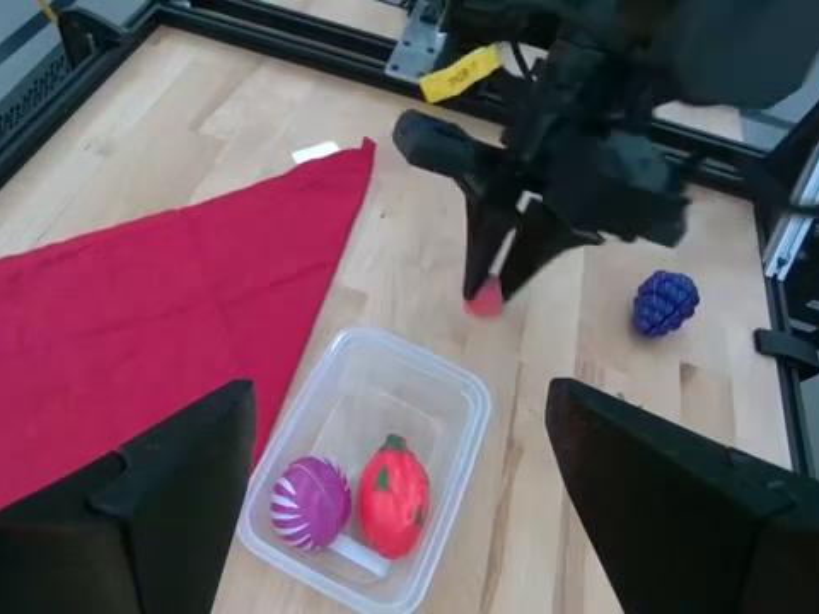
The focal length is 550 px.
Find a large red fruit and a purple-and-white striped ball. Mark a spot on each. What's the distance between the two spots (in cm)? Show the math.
Large red fruit: at (394, 486), depth ≈ 35.0 cm
Purple-and-white striped ball: at (311, 493), depth ≈ 34.1 cm
Offset in the image plane ≈ 5.2 cm
Depth offset = 35.0 − 34.1 = 0.9 cm
Distance = √(offset in the image plane² + depth offset²) = √(5.2² + 0.9²) = 5.3 cm
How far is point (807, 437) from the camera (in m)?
0.46
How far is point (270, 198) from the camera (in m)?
0.53
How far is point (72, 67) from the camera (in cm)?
62.2
